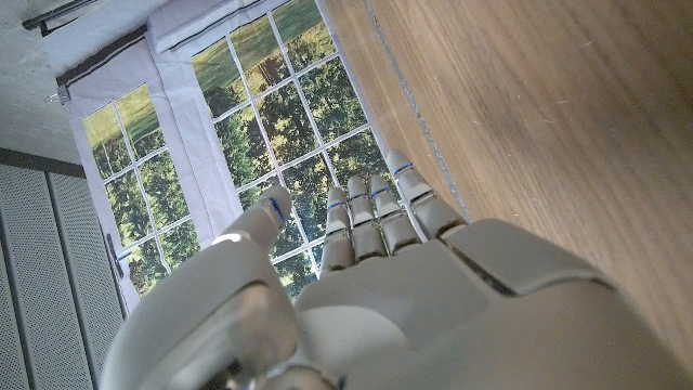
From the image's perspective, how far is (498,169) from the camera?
0.209 meters

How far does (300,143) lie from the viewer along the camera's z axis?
2.046 ft

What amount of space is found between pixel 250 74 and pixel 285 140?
20.0 centimetres

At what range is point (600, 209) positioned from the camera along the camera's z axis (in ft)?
0.448

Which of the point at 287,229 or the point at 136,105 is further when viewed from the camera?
the point at 136,105

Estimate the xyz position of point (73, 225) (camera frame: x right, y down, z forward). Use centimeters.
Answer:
(-131.3, 11.0, 118.1)

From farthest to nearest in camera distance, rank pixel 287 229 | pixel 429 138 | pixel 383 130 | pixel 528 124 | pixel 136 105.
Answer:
pixel 136 105 → pixel 287 229 → pixel 383 130 → pixel 429 138 → pixel 528 124

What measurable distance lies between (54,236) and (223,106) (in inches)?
45.51

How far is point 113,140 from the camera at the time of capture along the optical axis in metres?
0.696

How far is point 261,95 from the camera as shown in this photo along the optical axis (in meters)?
0.647

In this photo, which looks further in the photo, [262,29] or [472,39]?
[262,29]

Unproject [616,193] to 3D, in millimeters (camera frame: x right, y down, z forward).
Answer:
(143, -4, 125)

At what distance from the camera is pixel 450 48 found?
207 millimetres

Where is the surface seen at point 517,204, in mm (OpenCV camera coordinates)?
(148, 2, 203)

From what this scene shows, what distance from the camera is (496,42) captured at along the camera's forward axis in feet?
0.527

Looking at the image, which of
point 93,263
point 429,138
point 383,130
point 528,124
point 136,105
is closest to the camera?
point 528,124

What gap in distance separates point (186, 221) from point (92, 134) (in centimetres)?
38.6

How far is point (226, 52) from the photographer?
0.668 metres

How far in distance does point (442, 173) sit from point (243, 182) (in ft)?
1.656

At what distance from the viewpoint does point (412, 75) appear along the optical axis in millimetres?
297

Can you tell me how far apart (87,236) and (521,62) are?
1767 mm

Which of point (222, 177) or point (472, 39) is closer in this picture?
point (472, 39)

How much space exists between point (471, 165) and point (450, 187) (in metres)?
0.071
